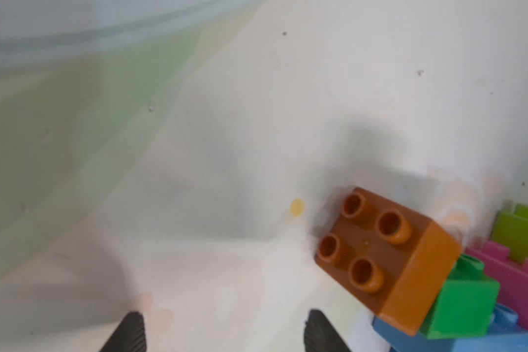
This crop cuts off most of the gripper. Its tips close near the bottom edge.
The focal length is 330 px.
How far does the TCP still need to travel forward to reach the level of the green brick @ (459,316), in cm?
1.4 centimeters

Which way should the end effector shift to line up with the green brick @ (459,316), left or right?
Right

